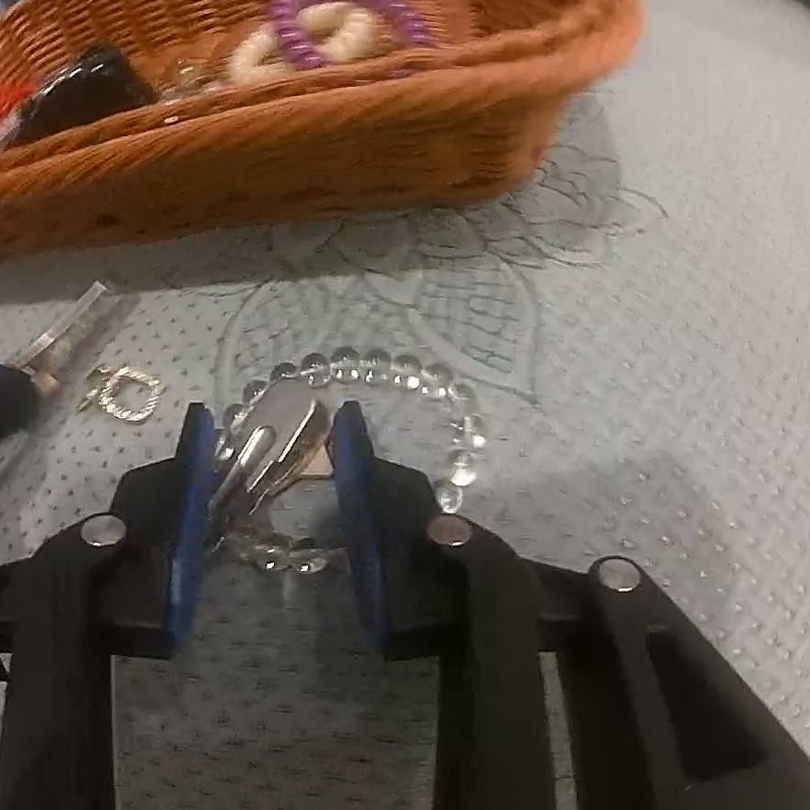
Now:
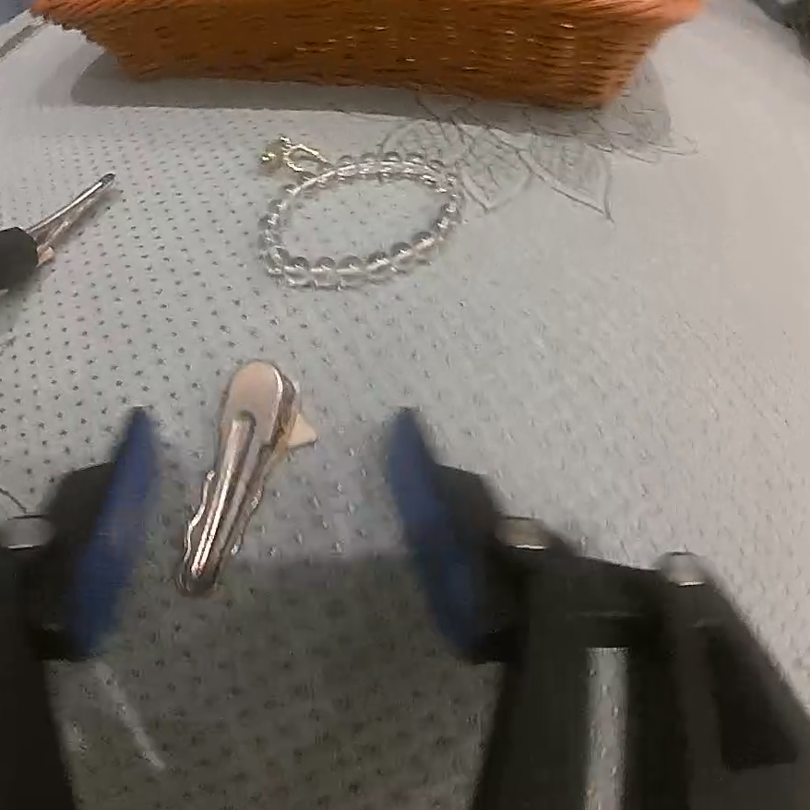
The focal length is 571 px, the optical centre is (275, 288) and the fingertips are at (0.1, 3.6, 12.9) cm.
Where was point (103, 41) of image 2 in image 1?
out of view
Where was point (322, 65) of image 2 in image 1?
[148, 222]
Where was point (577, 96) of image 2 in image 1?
[478, 187]
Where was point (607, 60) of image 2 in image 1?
[503, 144]
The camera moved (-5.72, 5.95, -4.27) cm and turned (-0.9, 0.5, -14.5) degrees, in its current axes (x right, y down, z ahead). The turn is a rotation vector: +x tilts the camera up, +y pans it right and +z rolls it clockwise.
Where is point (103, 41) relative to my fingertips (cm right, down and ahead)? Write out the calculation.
In image 1: out of view, so can't triangulate
Estimated depth ≈ 24.4 cm
Right of the camera ≈ -8.2 cm
Down from the camera ≈ -11.7 cm
Offset = (right, down, depth) − fingertips = (-8.2, -11.7, 24.4) − (0.1, 3.6, 12.9) = (-8.3, -15.3, 11.5) cm
Is that point where the fingertips would close? no
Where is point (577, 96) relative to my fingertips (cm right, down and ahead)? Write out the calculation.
In image 1: (478, 187)
Lens distortion: too large to triangulate
Estimated depth ≈ 19.0 cm
Right of the camera ≈ 11.7 cm
Down from the camera ≈ -7.5 cm
Offset = (right, down, depth) − fingertips = (11.7, -7.5, 19.0) − (0.1, 3.6, 12.9) = (11.6, -11.1, 6.1) cm
Is that point where the fingertips would close? no
